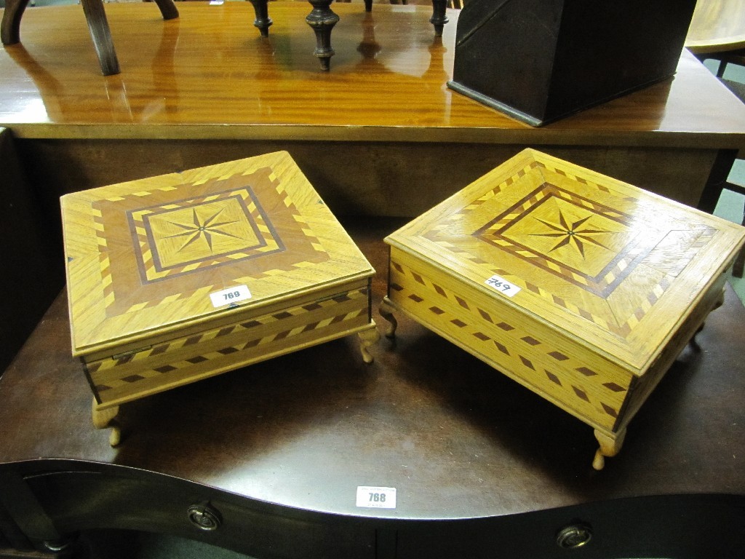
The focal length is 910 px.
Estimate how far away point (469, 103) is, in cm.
116.6
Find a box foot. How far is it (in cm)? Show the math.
Pixel: (107, 422)
Edge pixels: (94, 399), (119, 442)
Size in pixels = √((119 − 94)² + (442 − 399)²) = 50 px
Real size ≈ 4.7 cm
Distance = focal length × real size ÷ size in pixels = 910 × 4.7 ÷ 50 = 85.5 cm
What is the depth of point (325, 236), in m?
0.903
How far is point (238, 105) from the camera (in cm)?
115.4
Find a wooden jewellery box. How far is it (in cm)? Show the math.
Pixel: (206, 277)
Edge pixels: (70, 304), (356, 248)
Size in pixels = √((356 − 70)² + (304 − 248)²) = 291 px
Real size ≈ 27.8 cm
Distance = focal length × real size ÷ size in pixels = 910 × 27.8 ÷ 291 = 86.9 cm
